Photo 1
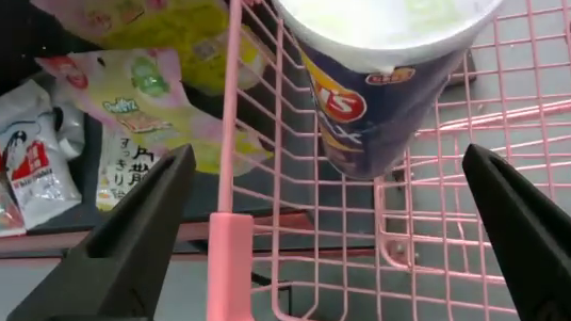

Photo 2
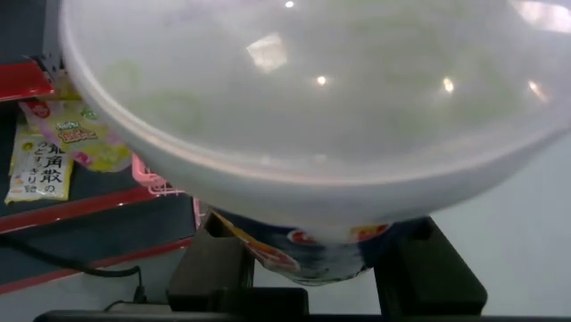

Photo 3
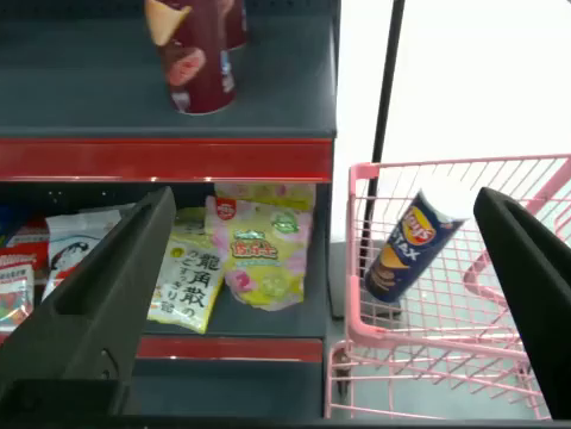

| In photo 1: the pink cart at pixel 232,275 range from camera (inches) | 7.1 |
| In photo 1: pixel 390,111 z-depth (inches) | 4.7 |
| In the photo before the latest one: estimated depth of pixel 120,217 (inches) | 42.1 |
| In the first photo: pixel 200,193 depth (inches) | 18.4 |
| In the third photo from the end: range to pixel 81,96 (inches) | 13.8 |
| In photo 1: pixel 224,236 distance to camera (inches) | 7.2 |
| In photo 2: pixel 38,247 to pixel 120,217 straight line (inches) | 11.0 |
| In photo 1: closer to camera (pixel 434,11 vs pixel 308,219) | pixel 434,11 |
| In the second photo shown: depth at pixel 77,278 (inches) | 41.6 |
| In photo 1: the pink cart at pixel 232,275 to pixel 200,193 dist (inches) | 11.7 |
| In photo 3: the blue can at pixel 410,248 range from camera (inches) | 19.4 |
